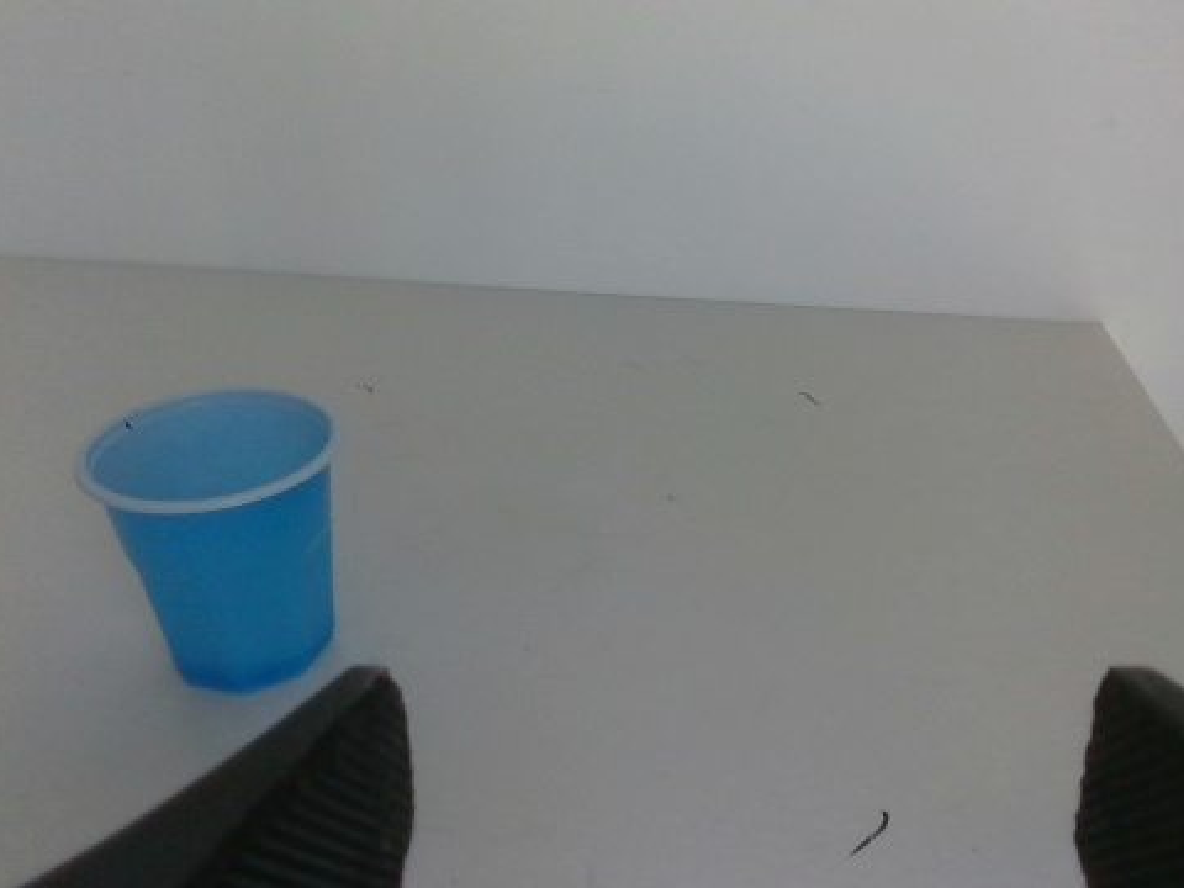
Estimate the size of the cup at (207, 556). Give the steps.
Actual size: about 9.3 cm
Endpoints: (207, 393), (207, 686)
Size in the image = 686 - 393 = 293 px
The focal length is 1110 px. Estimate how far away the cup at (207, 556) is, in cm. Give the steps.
Distance from the camera = focal length * actual size / size in the image = 1110 * 9.3 / 293 = 35.2 cm
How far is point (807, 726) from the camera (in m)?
0.35
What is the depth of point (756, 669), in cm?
37.3
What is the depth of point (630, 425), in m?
0.52
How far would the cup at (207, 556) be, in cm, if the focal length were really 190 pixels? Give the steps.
Distance from the camera = focal length * actual size / size in the image = 190 * 9.3 / 293 = 6.0 cm
